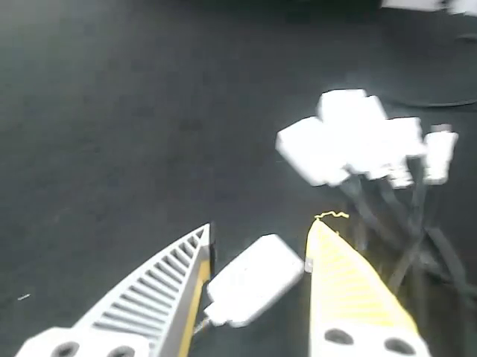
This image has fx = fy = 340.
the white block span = 6 centimeters
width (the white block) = 3 centimeters
